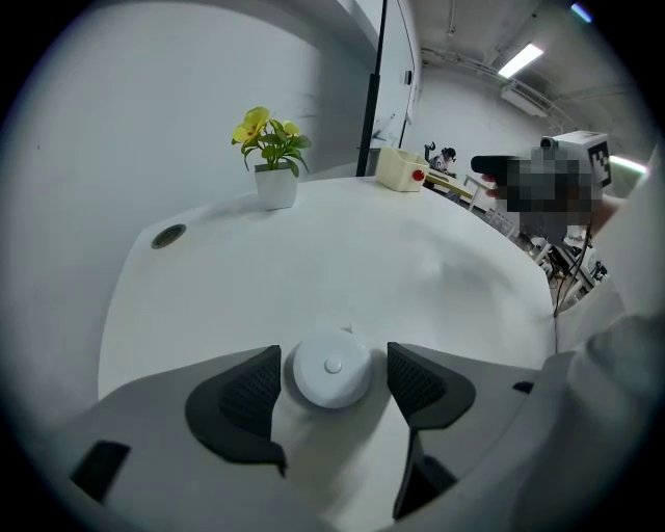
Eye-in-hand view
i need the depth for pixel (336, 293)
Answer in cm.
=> About 15 centimetres.
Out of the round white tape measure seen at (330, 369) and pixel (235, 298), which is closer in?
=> The round white tape measure seen at (330, 369).
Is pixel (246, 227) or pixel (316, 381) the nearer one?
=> Pixel (316, 381).
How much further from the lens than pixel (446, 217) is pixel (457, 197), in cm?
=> About 227 centimetres.
